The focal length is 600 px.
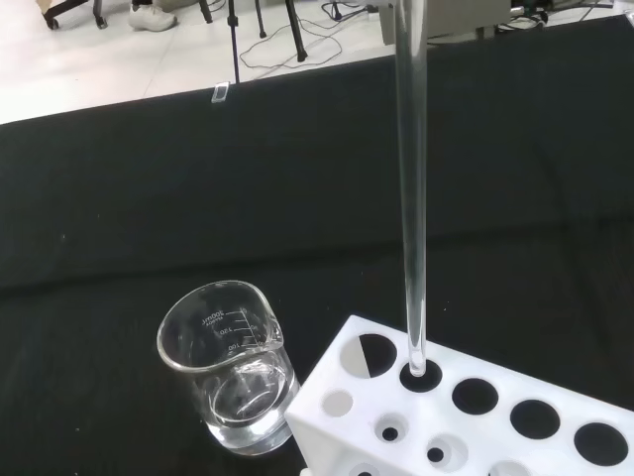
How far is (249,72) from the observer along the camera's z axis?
2.537m

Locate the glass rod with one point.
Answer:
[410, 188]

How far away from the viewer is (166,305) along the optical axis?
514 millimetres

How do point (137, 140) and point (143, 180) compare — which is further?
point (137, 140)

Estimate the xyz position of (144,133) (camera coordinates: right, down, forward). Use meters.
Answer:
(-0.217, -0.130, 0.750)

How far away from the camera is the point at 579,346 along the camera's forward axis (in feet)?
1.330

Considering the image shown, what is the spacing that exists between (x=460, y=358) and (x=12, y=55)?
3.548 m

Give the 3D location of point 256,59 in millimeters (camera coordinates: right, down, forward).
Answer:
(-276, -778, 2623)

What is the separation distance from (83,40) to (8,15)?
956mm

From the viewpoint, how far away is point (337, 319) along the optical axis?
1.525 ft

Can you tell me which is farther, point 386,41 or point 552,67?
point 386,41

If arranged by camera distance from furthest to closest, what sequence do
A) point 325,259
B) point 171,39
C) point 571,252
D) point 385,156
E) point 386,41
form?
point 171,39
point 386,41
point 385,156
point 325,259
point 571,252

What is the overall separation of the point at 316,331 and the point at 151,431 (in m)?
0.136

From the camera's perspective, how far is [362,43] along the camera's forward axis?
2.517 meters

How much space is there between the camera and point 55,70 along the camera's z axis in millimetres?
2962

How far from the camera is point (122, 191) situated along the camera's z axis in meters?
0.661

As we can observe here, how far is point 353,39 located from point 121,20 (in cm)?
146.6

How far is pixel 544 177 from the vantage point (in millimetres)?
537
